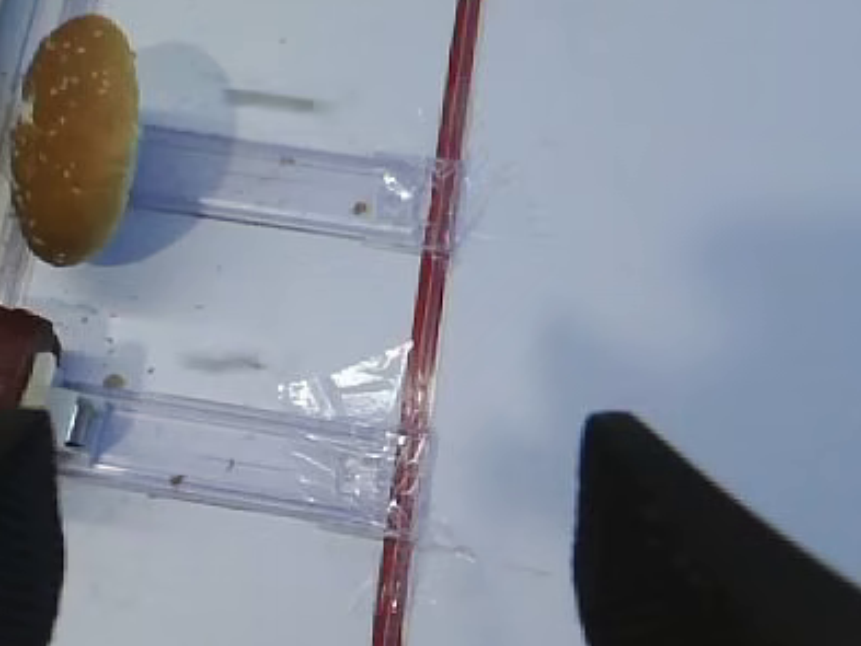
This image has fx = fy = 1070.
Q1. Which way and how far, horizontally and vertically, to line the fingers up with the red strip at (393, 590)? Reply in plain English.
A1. 0.028m to the right and 0.197m down to line up with the red strip.

